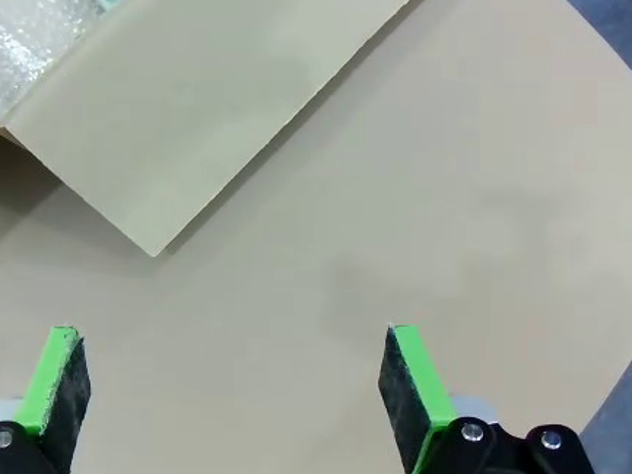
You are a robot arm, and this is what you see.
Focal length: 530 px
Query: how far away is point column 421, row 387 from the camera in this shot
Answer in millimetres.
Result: From the viewpoint of this photo, point column 421, row 387 is 114 mm away.
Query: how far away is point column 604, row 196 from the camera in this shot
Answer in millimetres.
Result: From the viewpoint of this photo, point column 604, row 196 is 388 mm away.
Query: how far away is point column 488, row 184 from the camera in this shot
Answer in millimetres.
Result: From the viewpoint of this photo, point column 488, row 184 is 374 mm away.
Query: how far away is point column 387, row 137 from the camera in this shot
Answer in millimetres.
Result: From the viewpoint of this photo, point column 387, row 137 is 366 mm away.
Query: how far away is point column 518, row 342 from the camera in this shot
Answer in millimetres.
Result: From the viewpoint of this photo, point column 518, row 342 is 369 mm away.
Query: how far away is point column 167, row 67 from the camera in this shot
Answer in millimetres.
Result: From the viewpoint of this photo, point column 167, row 67 is 281 mm away.
